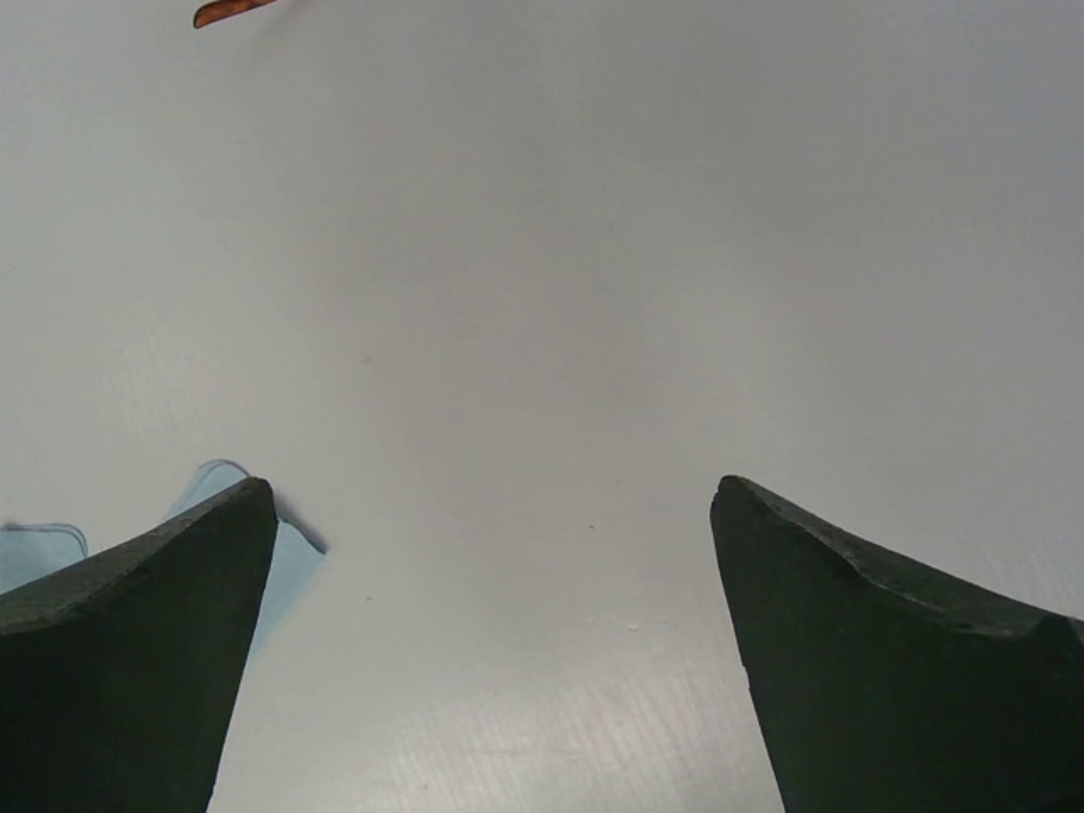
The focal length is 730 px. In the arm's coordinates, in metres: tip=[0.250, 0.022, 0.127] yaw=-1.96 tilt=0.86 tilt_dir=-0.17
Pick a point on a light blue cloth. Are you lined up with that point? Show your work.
Light blue cloth: pixel (12, 554)
Spot straight below the gripper: (573, 436)
Error right in the image: about -0.256 m
Error up in the image: about -0.061 m
Image right, in the arm's axes = (cos(yaw), sin(yaw)) = (cos(-1.96), sin(-1.96)) = (-0.379, -0.925)
Image up, in the arm's axes = (-sin(yaw), cos(yaw)) = (0.925, -0.379)
Move = error right * image right + error up * image up = -0.256 * (-0.379, -0.925) + (-0.061) * (0.925, -0.379) = (0.041, 0.260) m
Target = tip + move = (0.250, 0.022) + (0.041, 0.260) = (0.291, 0.282) m
Distance to move = sqrt(0.041^2 + 0.260^2) = 0.263 m
Lined up (within 0.02 m)? 0.263 >= 0.02, so no
